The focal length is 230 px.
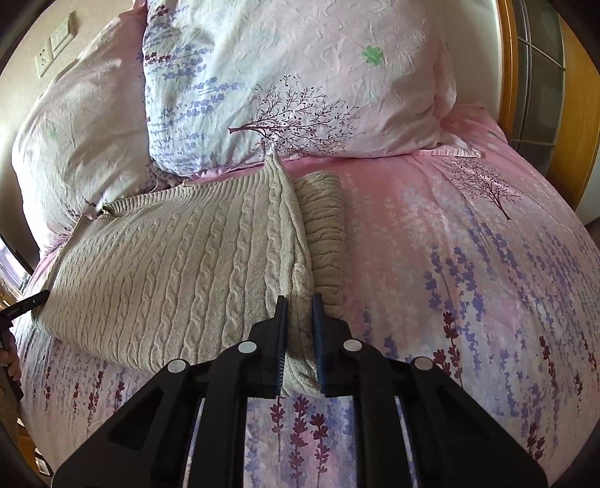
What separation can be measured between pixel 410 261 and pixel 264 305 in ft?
0.35

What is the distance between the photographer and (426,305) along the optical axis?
0.430 feet

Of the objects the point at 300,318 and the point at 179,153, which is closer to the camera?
the point at 300,318

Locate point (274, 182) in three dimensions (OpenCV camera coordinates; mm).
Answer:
(-22, -56, 204)

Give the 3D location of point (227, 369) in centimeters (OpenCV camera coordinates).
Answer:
(-2.3, 4.1, 6.5)

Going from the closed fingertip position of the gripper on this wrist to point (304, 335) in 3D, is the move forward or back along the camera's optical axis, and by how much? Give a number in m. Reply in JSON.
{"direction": "back", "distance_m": 0.024}

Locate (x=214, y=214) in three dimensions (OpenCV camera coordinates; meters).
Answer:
(-0.078, -0.027, 0.201)

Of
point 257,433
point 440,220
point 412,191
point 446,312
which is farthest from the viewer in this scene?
point 412,191

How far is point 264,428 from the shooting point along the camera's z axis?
9.9cm

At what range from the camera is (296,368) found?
0.10 metres

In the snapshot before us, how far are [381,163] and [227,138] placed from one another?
0.18 metres

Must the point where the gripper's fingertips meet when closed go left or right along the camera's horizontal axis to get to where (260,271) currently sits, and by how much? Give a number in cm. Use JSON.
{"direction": "left", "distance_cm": 2.6}

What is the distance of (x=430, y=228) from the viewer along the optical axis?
0.17m

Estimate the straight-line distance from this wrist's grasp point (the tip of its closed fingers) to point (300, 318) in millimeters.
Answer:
18

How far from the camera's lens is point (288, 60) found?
17.7 centimetres

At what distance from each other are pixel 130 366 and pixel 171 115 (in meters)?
0.27

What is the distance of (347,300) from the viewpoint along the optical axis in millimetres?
147

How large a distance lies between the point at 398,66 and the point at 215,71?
0.20 m

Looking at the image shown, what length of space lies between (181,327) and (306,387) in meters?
0.09

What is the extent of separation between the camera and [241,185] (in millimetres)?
227

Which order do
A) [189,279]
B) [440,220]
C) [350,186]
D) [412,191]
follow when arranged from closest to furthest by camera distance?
[189,279], [440,220], [412,191], [350,186]

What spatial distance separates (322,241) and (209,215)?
4.33 inches

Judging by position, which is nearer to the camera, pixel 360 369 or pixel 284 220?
pixel 360 369

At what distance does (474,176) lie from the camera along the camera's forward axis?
210 millimetres

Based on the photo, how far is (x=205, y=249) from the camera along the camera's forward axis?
0.17 metres

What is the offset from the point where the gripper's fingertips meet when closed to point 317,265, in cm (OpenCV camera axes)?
(1.0, -2.3, 1.5)

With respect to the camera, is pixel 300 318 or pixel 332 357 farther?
pixel 300 318
